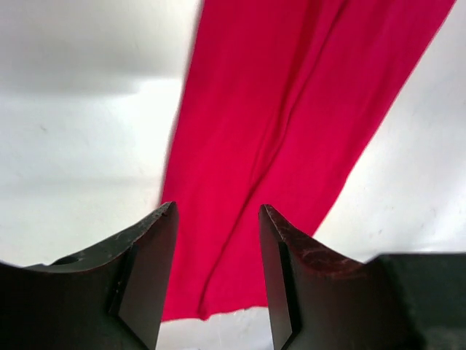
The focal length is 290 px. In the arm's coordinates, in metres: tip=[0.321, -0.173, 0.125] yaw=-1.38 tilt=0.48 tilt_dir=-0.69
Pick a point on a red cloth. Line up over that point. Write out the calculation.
Red cloth: pixel (295, 80)
Spot straight below the gripper: (173, 130)
Gap right in the picture ≈ 0.104 m
Gap up in the picture ≈ 0.033 m
Picture right, in the arm's axes = (cos(yaw), sin(yaw)) = (cos(-1.38), sin(-1.38)) = (0.190, -0.982)
Picture up, in the arm's axes = (-sin(yaw), cos(yaw)) = (0.982, 0.190)
Move = gap right × picture right + gap up × picture up = 0.104 × (0.190, -0.982) + 0.033 × (0.982, 0.190) = (0.052, -0.096) m
New position = tip + move = (0.321, -0.173) + (0.052, -0.096) = (0.373, -0.269) m
Distance to move = √(0.052² + (-0.096)²) = 0.109 m
Lined up to begin with (within 0.02 m)? 0.109 ≥ 0.02, so no
